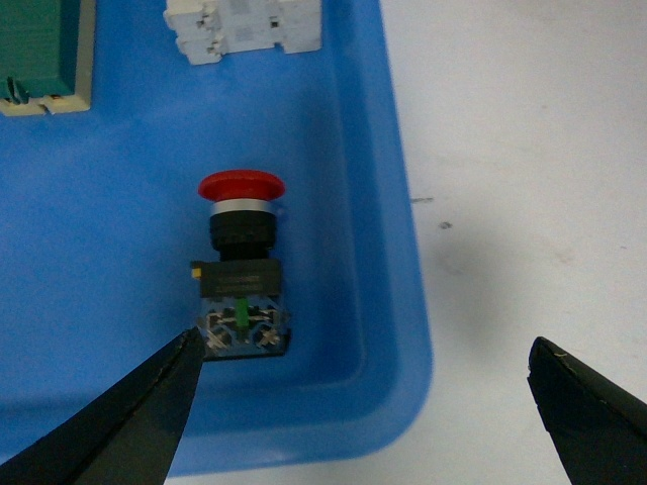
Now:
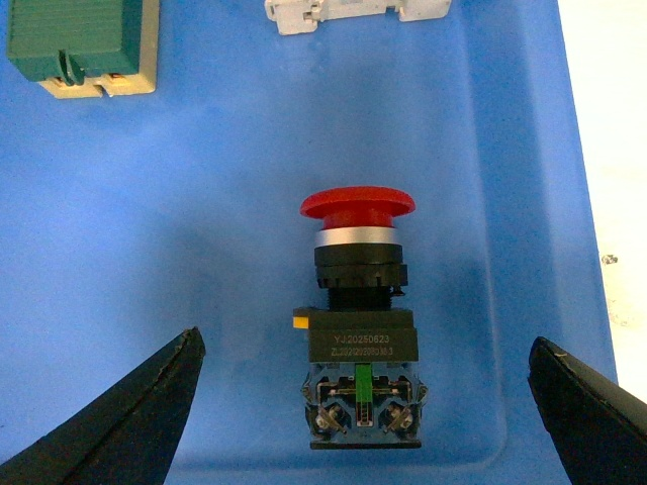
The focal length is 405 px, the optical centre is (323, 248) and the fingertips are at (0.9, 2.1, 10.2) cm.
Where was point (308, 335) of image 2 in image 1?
[200, 279]
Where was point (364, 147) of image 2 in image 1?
[257, 149]
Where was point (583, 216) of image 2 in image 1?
[401, 191]
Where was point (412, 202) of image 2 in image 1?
[282, 182]
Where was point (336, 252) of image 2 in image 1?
[221, 217]
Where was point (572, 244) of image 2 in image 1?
[395, 209]
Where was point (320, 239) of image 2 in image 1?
[212, 211]
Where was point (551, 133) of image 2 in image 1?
[380, 136]
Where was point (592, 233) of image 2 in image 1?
[408, 203]
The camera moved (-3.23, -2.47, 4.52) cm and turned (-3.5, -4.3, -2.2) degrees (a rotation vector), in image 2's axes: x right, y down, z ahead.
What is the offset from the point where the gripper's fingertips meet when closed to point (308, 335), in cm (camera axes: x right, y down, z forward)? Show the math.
Match in image 1: (200, 279)
Lens distortion: small
Corrected for the turn = (200, 279) rotated by (3.5, 4.3, 2.2) degrees = (232, 250)
Parallax in y = 250 - 335 = -85 px
Pixels from centre = 250 - 248 = 2 px
Depth = (focal length * move down - pixels from centre * move ahead) / parallax = (405 * (-2.47) - 2 * 4.52) / (-85) = (-1000.35 - 9.04) / (-85) = -1009.39 / (-85) = 11.9 cm
Right of the camera = (x - centre x) * depth / focal length = (308 - 323) * 11.9 / 405 = -0.4 cm
Down from the camera = (y - centre y) * depth / focal length = (335 - 248) * 11.9 / 405 = 2.6 cm
From the fingertips = (right, down, depth) - fingertips = (-0.4, 2.6, 11.9) - (0.9, 2.1, 10.2) = (-1.3, 0.5, 1.7) cm
If I closed now, would that point be between the fingertips? maybe
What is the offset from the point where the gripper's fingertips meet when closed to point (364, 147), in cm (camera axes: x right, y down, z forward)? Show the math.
Match in image 1: (257, 149)
Lens distortion: small
Corrected for the turn = (257, 149) rotated by (3.5, 4.3, 2.2) degrees = (291, 121)
Parallax in x = 291 - 364 = -73 px
Pixels from centre = 291 - 323 = -32 px
Depth = (focal length * move right - pixels from centre * move ahead) / parallax = (405 * (-3.23) - (-32) * 4.52) / (-73) = (-1308.15 - (-144.64)) / (-73) = -1163.51 / (-73) = 15.9 cm
Right of the camera = (x - centre x) * depth / focal length = (364 - 323) * 15.9 / 405 = 1.6 cm
Down from the camera = (y - centre y) * depth / focal length = (147 - 248) * 15.9 / 405 = -4.0 cm
From the fingertips = (right, down, depth) - fingertips = (1.6, -4.0, 15.9) - (0.9, 2.1, 10.2) = (0.7, -6.1, 5.7) cm
If I closed now, would that point be between the fingertips? no
